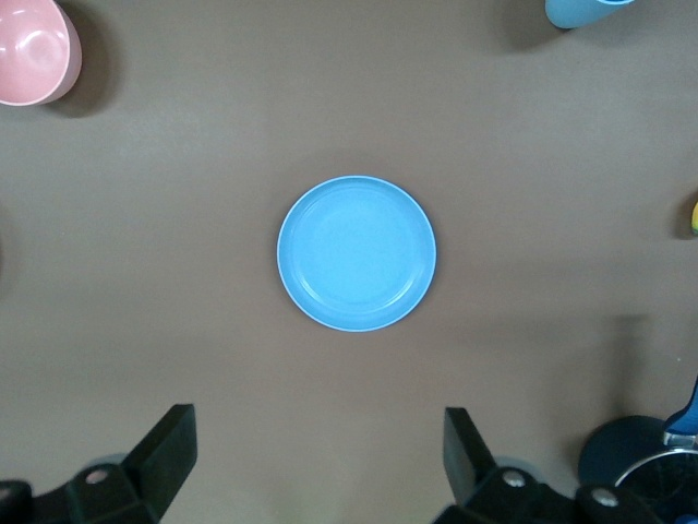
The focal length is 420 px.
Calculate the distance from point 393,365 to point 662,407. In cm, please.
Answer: approx. 37.8 centimeters
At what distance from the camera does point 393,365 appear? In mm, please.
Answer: approx. 578 millimeters
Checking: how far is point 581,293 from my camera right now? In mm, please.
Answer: approx. 548 millimeters
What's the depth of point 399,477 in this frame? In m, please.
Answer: approx. 0.613 meters
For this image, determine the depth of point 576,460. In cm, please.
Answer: approx. 59.9 centimeters
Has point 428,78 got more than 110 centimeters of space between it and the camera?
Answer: no
